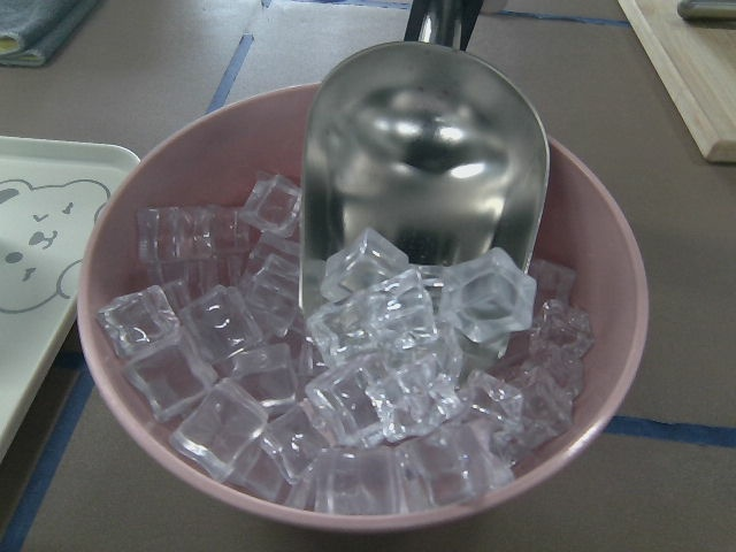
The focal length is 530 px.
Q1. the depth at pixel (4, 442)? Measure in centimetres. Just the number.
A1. 23.4

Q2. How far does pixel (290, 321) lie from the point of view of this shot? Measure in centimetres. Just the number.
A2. 22.7

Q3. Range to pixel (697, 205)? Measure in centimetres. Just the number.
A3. 34.8

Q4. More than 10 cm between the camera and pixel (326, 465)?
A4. Yes.

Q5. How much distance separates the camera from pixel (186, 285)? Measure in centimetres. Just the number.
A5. 22.2

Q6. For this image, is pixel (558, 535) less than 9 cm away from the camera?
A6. No.

